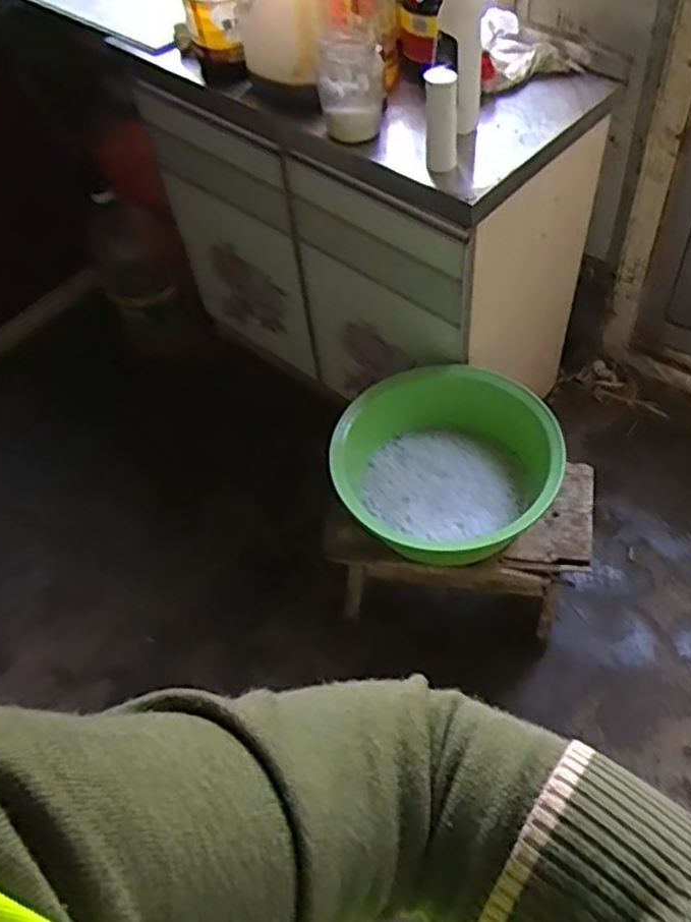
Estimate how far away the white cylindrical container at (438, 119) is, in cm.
98.3
